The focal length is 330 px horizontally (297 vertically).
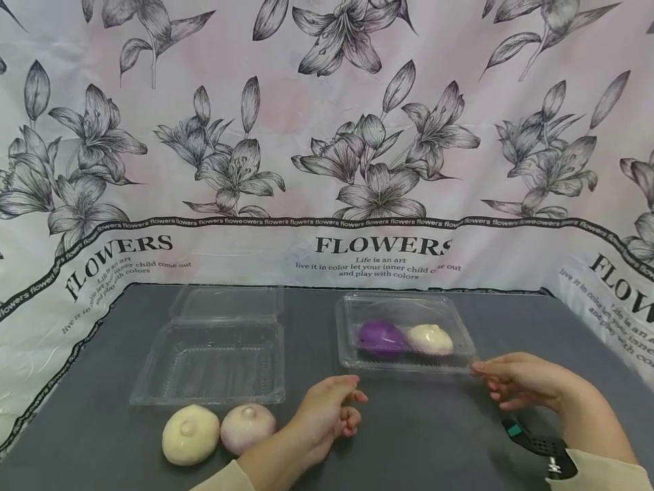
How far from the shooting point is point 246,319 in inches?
25.69

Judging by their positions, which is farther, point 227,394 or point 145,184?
point 145,184

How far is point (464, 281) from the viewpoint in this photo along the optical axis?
2.663ft

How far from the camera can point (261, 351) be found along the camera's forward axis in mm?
612

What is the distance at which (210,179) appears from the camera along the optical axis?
24.64 inches

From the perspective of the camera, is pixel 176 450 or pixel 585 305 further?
pixel 585 305

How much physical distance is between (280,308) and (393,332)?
0.23 m

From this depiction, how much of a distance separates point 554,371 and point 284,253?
1.660ft

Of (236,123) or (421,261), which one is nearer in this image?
(236,123)

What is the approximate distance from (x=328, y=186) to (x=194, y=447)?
0.52 metres

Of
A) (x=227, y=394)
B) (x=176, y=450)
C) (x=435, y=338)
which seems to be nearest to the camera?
(x=176, y=450)

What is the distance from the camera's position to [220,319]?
0.65m

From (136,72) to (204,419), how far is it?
60.0cm

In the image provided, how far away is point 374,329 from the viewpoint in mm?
655

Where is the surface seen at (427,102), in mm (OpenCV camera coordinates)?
(171, -274, 598)

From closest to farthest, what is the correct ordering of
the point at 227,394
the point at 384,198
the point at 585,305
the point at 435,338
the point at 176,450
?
the point at 176,450, the point at 227,394, the point at 435,338, the point at 384,198, the point at 585,305

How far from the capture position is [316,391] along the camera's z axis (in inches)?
17.95

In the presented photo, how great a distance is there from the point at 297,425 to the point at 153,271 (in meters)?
0.54

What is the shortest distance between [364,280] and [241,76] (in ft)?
1.75

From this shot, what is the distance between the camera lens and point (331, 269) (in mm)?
777

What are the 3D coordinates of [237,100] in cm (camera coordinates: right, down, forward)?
(-15.5, -27.7, 55.7)

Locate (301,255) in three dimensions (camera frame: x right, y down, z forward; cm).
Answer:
(-5.9, 2.4, 74.9)

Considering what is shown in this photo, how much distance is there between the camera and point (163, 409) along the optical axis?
1.704 ft
